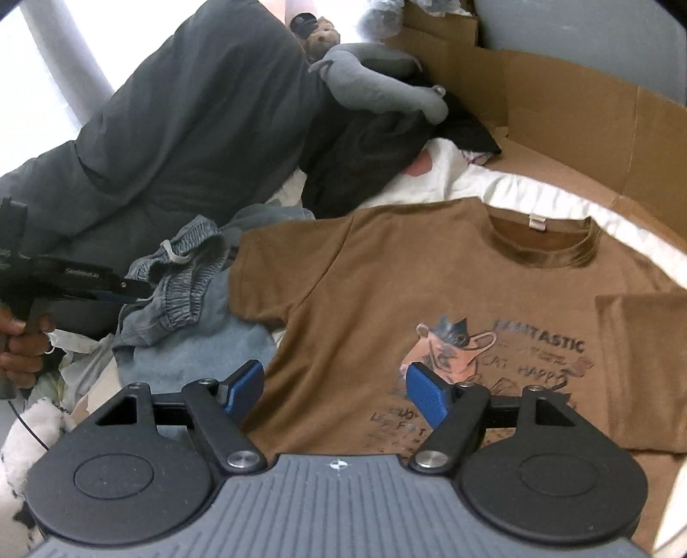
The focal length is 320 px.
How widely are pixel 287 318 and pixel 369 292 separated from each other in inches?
4.36

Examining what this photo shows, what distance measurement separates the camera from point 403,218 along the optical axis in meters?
0.477

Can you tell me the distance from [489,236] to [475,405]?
14.40 inches

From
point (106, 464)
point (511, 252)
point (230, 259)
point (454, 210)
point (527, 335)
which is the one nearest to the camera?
point (106, 464)

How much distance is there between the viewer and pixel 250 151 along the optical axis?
571 millimetres

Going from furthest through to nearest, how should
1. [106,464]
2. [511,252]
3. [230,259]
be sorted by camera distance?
[230,259] → [511,252] → [106,464]

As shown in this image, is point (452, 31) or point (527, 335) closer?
point (527, 335)

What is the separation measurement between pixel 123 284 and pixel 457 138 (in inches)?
23.67

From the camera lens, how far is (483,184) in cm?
46.9

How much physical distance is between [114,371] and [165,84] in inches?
21.79

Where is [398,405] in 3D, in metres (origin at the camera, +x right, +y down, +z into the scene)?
(0.059, 0.120, 0.320)

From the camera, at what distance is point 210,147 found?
20.97 inches

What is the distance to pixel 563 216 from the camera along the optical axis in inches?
15.22

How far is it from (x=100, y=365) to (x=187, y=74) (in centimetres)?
59.4

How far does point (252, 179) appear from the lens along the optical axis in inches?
23.91

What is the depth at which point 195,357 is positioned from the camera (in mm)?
407

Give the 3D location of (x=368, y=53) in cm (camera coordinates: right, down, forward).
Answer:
(5.7, -52.5, 56.1)

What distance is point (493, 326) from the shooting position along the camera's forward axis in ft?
1.096

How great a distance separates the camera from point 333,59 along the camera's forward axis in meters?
0.508

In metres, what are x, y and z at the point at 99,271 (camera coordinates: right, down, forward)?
(-0.226, -0.019, 0.235)

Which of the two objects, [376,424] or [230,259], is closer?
[376,424]

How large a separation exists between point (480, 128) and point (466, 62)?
6.12 inches
